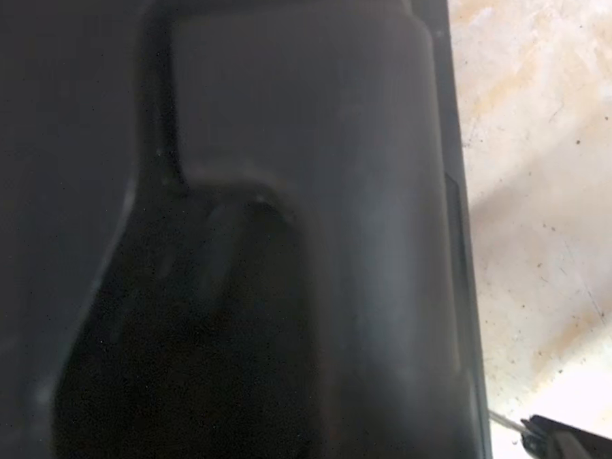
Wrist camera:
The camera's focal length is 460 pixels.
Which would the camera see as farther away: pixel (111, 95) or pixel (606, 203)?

Comparing how far pixel (111, 95) and pixel (606, 203) are from the camera, the farther is pixel (606, 203).

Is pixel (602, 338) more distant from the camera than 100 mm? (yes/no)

yes

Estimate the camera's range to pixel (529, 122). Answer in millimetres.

Pixel (529, 122) sits 248 mm from the camera.

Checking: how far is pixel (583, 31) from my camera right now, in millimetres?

The camera sees pixel (583, 31) at a depth of 241 mm.

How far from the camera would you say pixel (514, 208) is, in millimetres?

From the viewpoint of this photo, pixel (514, 208) is 250 mm away.

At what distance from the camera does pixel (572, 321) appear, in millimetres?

The camera is separated from pixel (572, 321) by 244 mm.

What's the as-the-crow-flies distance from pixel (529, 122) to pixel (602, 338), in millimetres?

The distance separating pixel (529, 122) and pixel (602, 338) is roughly 129 mm.

